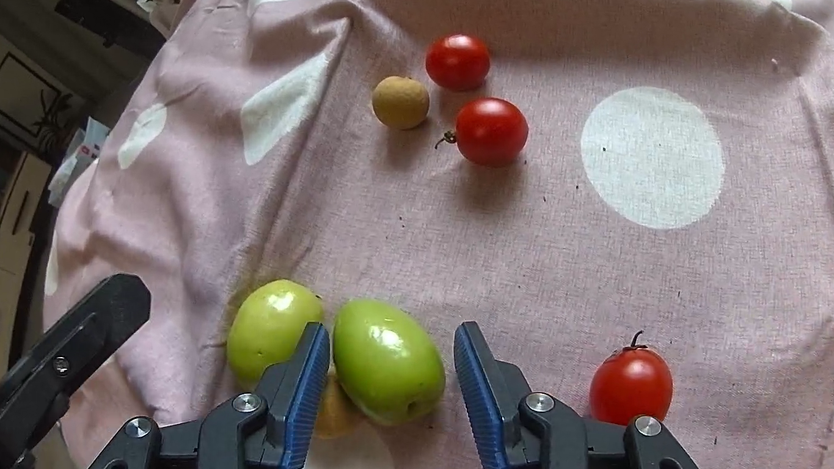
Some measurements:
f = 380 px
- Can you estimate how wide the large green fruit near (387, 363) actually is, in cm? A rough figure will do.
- 3 cm
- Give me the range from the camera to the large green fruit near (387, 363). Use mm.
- 109 mm
